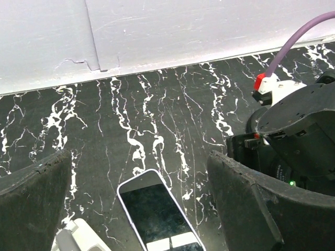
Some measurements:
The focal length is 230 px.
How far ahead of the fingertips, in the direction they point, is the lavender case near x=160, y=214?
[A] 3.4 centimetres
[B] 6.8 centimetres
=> A
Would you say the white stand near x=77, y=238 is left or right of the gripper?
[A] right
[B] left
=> B
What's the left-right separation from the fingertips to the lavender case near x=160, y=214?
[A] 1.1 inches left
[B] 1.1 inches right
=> B
